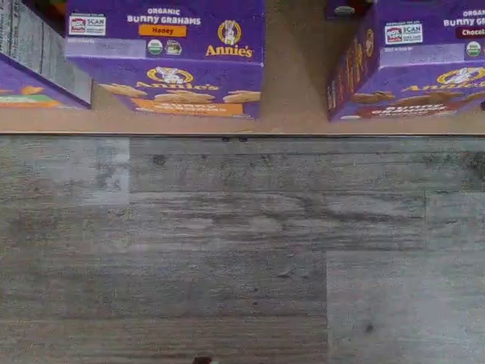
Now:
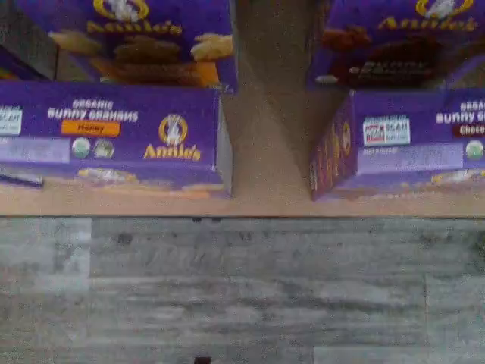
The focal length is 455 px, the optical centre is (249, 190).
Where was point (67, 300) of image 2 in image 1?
[109, 213]
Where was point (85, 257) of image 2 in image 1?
[124, 175]
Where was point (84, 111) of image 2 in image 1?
[157, 17]
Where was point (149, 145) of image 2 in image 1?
[210, 45]
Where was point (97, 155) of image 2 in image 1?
[168, 52]
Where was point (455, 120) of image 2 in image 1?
[459, 24]
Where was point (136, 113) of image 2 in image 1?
[198, 19]
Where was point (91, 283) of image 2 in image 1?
[130, 198]
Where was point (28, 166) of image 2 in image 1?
[107, 65]
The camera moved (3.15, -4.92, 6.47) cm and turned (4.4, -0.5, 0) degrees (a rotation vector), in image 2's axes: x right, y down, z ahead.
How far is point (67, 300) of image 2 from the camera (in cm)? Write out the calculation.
In image 1: (109, 213)
Lens distortion: small
Without the rotation = (109, 213) rotated by (-4.4, 0.5, 0) degrees = (112, 248)
Shift in y = 248 - 300 = -52 px
Pixels from centre = 248 - 190 = 58 px
Depth = (focal length * move down - pixels from centre * move ahead) / shift = (455 * (-4.92) - 58 * 6.47) / (-52) = (-2238.6 - 375.26) / (-52) = -2613.86 / (-52) = 50.3 cm
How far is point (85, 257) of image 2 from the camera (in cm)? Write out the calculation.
In image 1: (124, 175)
Lens distortion: small
Without the rotation = (124, 175) rotated by (-4.4, 0.5, 0) degrees = (128, 210)
Shift in y = 210 - 257 = -47 px
Pixels from centre = 210 - 190 = 20 px
Depth = (focal length * move down - pixels from centre * move ahead) / shift = (455 * (-4.92) - 20 * 6.47) / (-47) = (-2238.6 - 129.4) / (-47) = -2368 / (-47) = 50.4 cm
